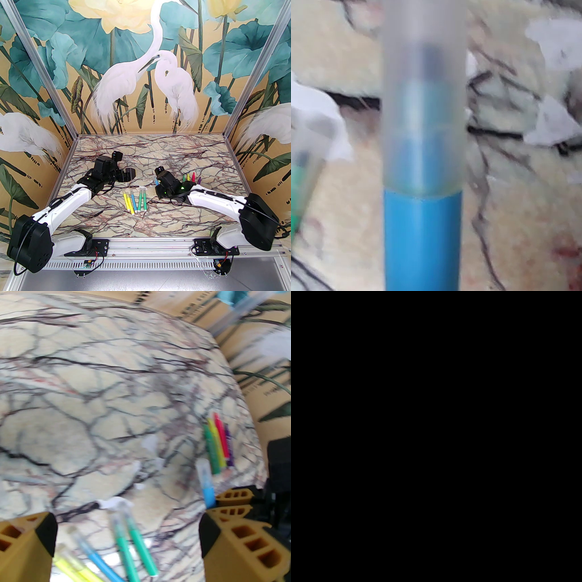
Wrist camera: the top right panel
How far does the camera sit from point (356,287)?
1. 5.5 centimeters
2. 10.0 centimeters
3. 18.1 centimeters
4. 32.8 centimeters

3.

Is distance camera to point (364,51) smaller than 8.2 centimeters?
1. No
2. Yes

1.

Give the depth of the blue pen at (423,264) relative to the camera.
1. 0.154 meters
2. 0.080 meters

2.

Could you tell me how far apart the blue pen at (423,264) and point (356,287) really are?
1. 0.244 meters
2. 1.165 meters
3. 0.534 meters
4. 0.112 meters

4.

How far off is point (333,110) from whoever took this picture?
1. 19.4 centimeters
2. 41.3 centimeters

1.

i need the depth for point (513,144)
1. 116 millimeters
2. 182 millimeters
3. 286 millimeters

2.

